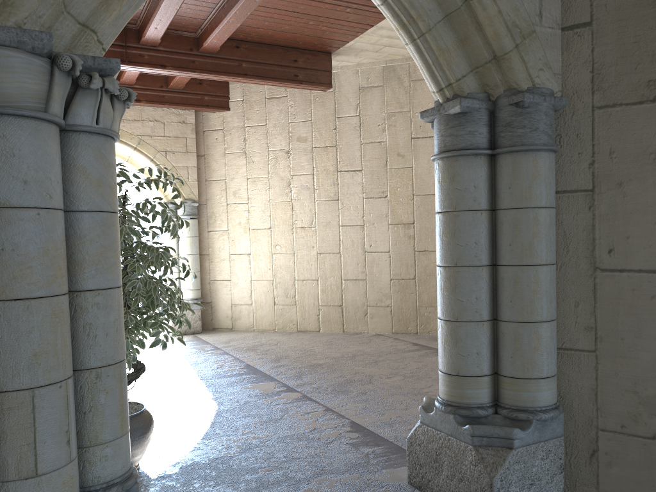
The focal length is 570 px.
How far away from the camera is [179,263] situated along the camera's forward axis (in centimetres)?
752

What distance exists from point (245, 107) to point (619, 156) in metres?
5.87

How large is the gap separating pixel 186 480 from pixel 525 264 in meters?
1.94

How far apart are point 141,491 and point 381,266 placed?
4722 mm

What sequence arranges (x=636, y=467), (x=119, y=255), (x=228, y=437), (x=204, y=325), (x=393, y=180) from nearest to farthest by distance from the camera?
1. (x=119, y=255)
2. (x=636, y=467)
3. (x=228, y=437)
4. (x=393, y=180)
5. (x=204, y=325)

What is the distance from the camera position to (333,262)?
7.23 metres

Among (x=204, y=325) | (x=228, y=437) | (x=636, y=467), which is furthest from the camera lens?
(x=204, y=325)

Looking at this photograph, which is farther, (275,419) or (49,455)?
(275,419)

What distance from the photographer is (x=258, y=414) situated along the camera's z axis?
12.9 feet

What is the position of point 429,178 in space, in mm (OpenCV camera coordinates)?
(1218, -1127, 6805)

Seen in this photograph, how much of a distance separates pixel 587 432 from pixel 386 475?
972 millimetres

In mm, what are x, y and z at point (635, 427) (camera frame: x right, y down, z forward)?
(1266, 640, 2339)

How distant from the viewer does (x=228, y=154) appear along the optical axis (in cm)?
756

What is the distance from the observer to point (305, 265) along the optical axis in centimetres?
734

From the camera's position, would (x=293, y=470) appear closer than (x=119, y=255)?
No

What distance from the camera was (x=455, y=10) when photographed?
2.21 meters

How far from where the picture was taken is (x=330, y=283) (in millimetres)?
7253

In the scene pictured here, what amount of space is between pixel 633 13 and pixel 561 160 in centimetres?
61

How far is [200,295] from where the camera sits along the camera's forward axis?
7.57m

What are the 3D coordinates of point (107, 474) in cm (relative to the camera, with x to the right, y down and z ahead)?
(-67, 61, 171)

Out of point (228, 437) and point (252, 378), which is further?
point (252, 378)

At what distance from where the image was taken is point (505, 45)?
7.22 ft

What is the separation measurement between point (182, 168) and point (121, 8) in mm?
5823
